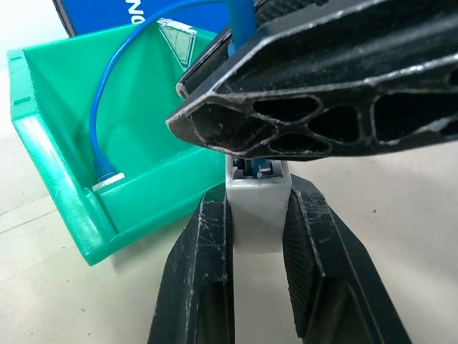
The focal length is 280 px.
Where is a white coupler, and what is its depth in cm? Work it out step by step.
Pixel: (257, 208)
Edges: (230, 204), (287, 204)
Size in pixels = 287 - 230 = 57 px
Real size ≈ 1.6 cm
Distance from the camera = focal length × real size / size in pixels = 280 × 1.6 / 57 = 7.9 cm
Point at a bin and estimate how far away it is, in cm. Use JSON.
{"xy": [54, 165], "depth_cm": 11.0}
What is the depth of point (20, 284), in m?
0.133
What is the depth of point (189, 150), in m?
0.124
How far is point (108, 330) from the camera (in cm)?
11.1
